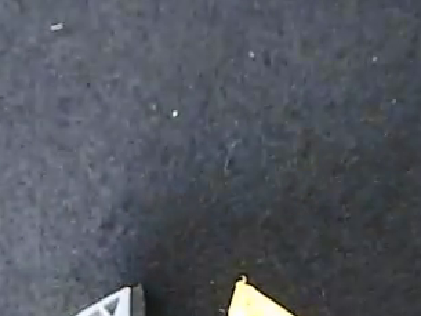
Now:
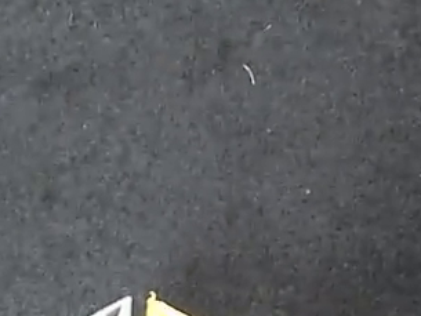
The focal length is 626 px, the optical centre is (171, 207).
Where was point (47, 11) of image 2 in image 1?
out of view
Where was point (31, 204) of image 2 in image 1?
[281, 145]
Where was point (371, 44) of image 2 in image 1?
out of view
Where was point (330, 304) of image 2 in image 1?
out of view
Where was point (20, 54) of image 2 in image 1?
out of view
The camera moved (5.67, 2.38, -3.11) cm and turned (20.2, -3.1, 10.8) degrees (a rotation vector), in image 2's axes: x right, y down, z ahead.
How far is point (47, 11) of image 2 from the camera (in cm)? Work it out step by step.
In image 1: out of view, so can't triangulate
Depth by eye ~ 14.0 cm
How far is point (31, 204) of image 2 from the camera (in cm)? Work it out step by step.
In image 1: (281, 145)
Lens distortion: small
Without the rotation = (281, 145) rotated by (-20.2, 3.1, -10.8) degrees = (327, 345)
Parallax in x = 327 - 31 = 296 px
Pixels from centre = 327 - 171 = 156 px
Depth = (focal length * move right - pixels from centre * move ahead) / parallax = (626 * 5.67 - 156 * (-3.11)) / 296 = (3549.42 - (-485.16)) / 296 = 4034.58 / 296 = 13.6 cm
